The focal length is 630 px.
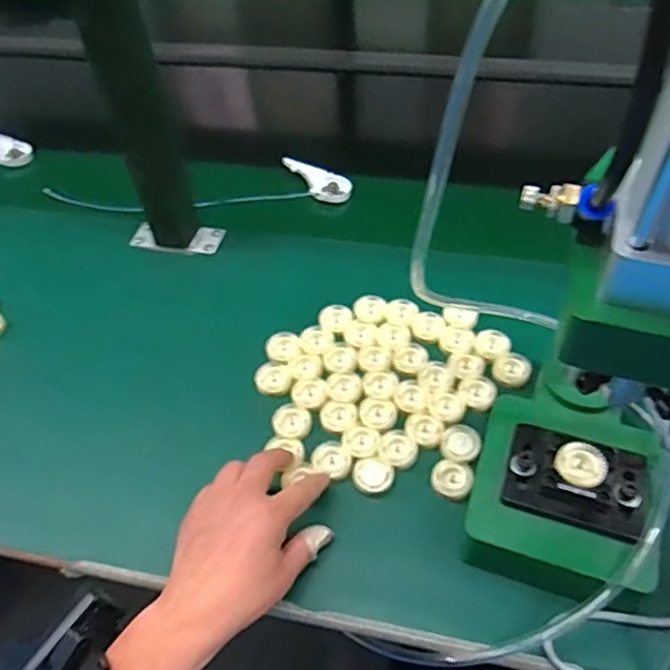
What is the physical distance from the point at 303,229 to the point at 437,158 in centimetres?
43.0

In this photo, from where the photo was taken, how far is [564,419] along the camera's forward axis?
19.15 inches

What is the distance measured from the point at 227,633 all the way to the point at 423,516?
0.17m

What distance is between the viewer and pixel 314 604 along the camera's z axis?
1.477 feet

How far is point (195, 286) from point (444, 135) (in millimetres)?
445

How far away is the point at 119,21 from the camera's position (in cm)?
55.7

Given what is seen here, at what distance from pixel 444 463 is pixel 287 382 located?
157 millimetres

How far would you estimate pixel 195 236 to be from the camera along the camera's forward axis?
0.71 m

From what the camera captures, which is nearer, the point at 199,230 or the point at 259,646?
the point at 199,230

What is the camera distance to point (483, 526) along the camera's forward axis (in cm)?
43.9

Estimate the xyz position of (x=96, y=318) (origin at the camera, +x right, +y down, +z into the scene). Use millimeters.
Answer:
(-252, -17, 664)

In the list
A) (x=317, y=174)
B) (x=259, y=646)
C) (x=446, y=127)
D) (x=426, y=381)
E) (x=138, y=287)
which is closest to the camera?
(x=446, y=127)

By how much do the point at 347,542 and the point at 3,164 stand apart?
724mm

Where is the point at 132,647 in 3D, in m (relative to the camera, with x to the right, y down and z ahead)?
(-0.124, 0.191, 0.384)

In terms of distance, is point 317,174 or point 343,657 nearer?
point 317,174

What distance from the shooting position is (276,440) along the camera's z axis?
1.727 feet

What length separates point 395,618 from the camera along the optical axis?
447mm

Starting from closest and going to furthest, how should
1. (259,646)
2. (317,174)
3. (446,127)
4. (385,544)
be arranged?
(446,127)
(385,544)
(317,174)
(259,646)

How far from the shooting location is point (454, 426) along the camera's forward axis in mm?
526

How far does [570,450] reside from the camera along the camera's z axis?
1.442 feet

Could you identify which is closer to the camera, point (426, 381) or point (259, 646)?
point (426, 381)

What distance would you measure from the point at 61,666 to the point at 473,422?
1.135 ft

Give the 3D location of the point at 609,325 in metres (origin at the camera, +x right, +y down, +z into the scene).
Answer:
(0.117, -0.004, 0.268)
